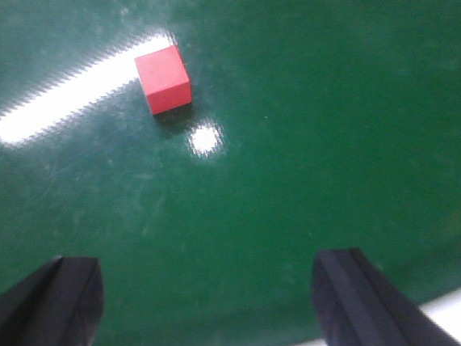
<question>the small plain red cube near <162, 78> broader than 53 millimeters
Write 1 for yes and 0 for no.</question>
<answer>0</answer>
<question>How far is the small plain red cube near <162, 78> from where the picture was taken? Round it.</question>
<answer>30 centimeters</answer>
